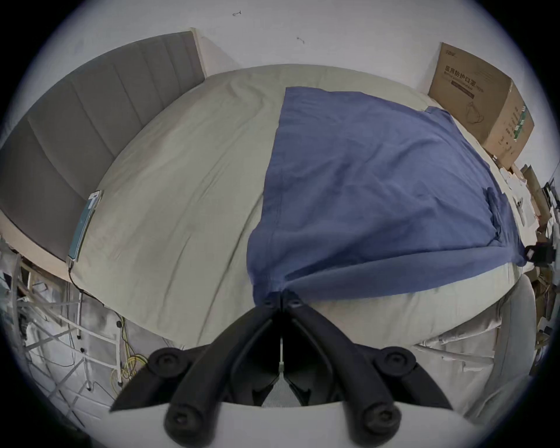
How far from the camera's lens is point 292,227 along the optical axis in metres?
0.159

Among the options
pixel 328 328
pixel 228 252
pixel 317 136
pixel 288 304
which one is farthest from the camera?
pixel 317 136

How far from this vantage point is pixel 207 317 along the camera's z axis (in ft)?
0.413

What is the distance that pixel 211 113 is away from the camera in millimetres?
314

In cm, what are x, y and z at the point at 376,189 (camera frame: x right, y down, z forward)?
(11.8, -4.4, 17.8)

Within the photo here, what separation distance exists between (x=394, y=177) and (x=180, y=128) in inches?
16.98

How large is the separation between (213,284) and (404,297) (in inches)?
7.33

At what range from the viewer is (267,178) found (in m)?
0.194

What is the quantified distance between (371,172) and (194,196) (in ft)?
0.762

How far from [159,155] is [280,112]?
0.829ft

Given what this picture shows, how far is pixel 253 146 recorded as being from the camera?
0.229 metres

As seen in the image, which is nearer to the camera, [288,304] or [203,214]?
[288,304]

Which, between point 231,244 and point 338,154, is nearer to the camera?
point 231,244

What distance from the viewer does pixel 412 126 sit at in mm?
270

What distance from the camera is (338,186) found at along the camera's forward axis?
0.599 feet

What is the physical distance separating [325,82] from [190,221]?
1.901 feet

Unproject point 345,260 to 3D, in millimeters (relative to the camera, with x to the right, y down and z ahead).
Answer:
(60, 33, 144)

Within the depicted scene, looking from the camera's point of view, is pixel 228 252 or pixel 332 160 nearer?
pixel 228 252

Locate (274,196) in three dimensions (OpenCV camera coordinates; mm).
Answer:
(-6, -31, 181)

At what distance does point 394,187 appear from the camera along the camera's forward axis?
0.584 feet

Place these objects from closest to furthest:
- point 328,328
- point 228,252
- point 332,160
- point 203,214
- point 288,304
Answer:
point 328,328 → point 288,304 → point 228,252 → point 203,214 → point 332,160

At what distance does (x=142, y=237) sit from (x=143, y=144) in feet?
1.013

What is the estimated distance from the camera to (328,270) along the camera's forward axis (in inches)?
5.75
